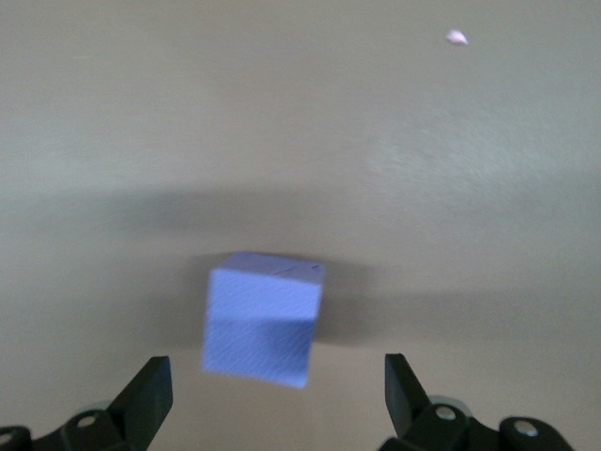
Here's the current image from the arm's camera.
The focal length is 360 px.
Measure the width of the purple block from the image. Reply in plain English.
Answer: Around 6.0 centimetres across.
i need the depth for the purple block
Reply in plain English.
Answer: 19.7 centimetres from the camera.
